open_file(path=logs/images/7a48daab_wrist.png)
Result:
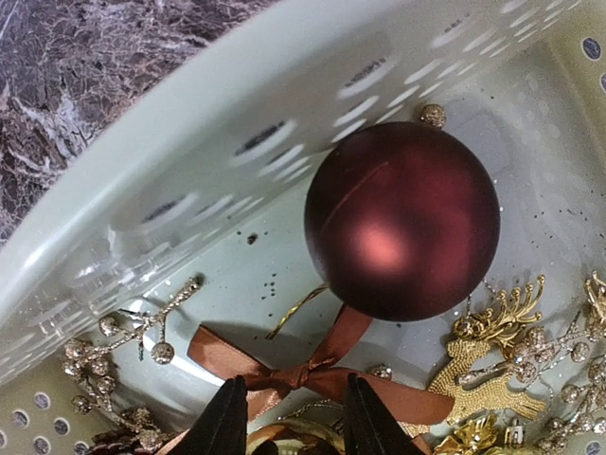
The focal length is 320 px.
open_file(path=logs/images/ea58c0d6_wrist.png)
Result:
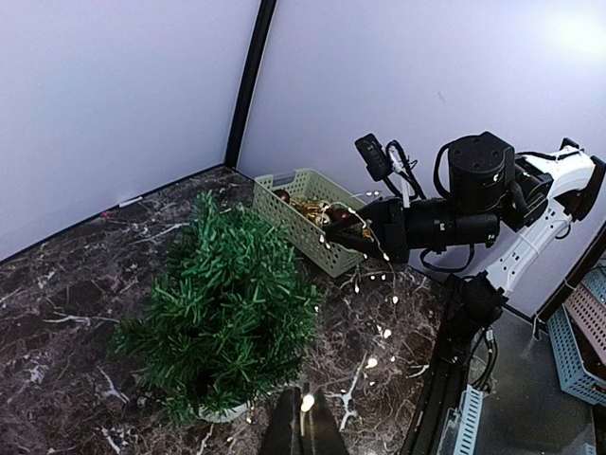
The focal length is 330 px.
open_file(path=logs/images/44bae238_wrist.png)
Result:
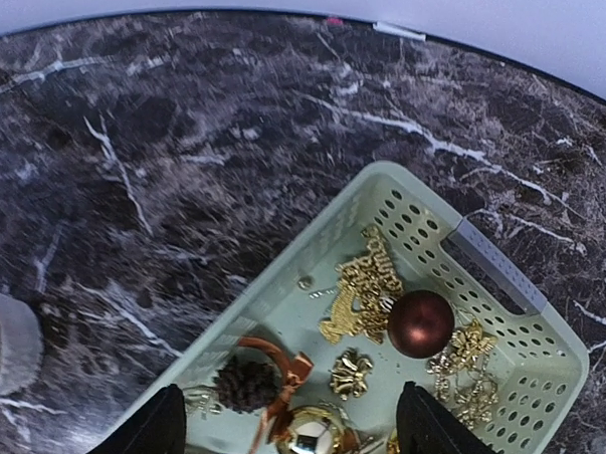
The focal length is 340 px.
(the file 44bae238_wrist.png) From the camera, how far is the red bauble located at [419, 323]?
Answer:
8.4 inches
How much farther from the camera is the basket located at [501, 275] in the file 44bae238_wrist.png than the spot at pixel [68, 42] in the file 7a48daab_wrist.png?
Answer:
3.2 inches
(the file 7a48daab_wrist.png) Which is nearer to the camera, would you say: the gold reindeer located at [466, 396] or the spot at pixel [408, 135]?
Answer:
The spot at pixel [408, 135]
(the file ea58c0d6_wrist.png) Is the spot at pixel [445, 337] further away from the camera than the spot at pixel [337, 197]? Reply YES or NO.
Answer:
NO
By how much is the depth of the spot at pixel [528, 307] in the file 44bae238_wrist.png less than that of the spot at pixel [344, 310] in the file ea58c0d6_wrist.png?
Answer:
16.0 inches
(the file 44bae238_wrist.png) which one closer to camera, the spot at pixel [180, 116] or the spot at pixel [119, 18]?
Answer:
The spot at pixel [180, 116]
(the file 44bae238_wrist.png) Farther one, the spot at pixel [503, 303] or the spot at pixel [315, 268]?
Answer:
The spot at pixel [315, 268]
